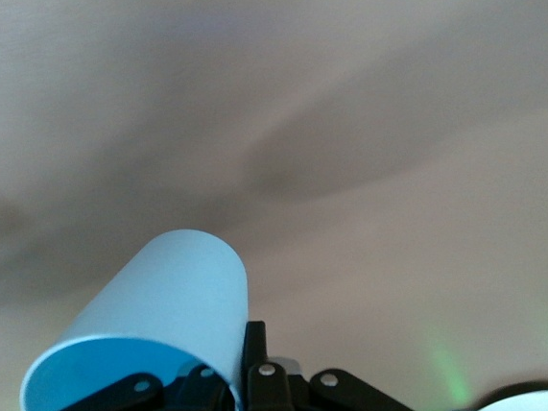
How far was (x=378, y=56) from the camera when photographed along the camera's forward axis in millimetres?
203

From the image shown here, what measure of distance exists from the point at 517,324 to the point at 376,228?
0.211 meters

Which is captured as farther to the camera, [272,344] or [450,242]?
[272,344]

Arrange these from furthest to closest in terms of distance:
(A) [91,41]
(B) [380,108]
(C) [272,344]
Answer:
(C) [272,344]
(B) [380,108]
(A) [91,41]

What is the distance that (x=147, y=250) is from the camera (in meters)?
0.158

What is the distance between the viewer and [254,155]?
0.241 meters

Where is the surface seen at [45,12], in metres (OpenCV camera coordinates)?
(-0.116, -0.098, 0.185)

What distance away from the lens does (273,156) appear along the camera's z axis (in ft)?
0.792

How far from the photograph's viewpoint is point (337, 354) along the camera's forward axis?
401 millimetres

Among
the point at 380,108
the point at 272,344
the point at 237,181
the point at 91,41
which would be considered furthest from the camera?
the point at 272,344

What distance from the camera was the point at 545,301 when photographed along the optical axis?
0.345 metres

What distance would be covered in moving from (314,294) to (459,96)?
199 mm

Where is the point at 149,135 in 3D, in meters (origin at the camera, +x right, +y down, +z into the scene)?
(-0.078, -0.044, 0.231)

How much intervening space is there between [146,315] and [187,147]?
14.3cm

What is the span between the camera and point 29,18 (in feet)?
0.613

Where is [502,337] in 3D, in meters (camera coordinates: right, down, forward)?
(0.236, 0.137, 0.384)

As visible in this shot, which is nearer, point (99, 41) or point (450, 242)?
point (99, 41)

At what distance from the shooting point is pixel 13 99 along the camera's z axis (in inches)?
8.44

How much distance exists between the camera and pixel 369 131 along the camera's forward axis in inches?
9.10

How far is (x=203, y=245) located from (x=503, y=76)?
190 millimetres

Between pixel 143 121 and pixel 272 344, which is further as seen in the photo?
pixel 272 344

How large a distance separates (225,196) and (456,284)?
0.721 feet

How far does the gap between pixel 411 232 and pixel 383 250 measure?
0.086 ft
